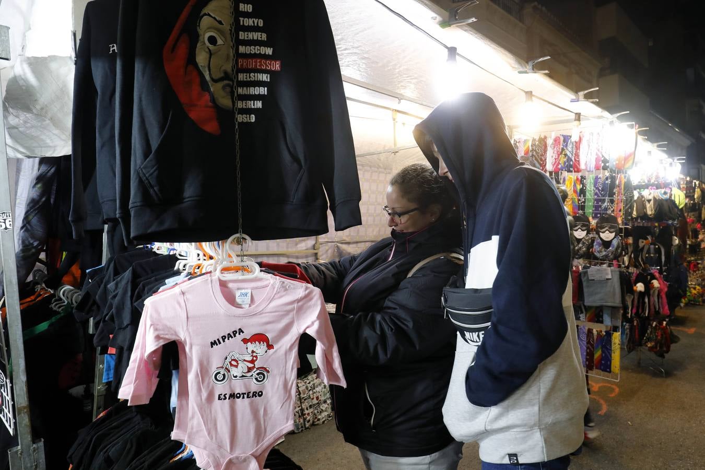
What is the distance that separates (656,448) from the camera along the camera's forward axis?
3.07m

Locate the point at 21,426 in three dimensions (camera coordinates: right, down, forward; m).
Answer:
(-1.19, 0.69, 1.51)

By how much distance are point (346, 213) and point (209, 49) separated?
55 cm

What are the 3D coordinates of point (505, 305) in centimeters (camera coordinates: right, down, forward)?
(40, 18, 108)

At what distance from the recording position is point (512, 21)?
2.50 m

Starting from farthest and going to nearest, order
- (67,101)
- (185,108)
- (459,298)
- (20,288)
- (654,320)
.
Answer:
(654,320) > (20,288) > (67,101) > (459,298) > (185,108)

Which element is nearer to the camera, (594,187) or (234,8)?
(234,8)

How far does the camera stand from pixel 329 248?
15.1ft

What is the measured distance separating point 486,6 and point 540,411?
6.54 ft

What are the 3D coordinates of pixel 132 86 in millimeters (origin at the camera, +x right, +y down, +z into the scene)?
(-546, -369, 1044)

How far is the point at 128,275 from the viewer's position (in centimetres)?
165

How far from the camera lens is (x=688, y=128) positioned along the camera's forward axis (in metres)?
10.1

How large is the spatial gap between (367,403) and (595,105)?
3266mm

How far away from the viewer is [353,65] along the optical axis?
2.80 meters

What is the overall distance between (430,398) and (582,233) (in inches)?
121

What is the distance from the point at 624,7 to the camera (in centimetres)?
610

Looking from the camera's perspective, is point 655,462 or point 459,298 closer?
point 459,298

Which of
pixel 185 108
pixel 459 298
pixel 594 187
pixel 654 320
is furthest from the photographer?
pixel 654 320

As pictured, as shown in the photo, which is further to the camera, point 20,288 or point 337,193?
point 20,288

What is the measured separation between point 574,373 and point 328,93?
42.1 inches

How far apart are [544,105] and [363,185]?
207 cm

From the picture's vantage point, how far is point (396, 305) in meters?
1.38

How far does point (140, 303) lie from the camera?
1.37 m
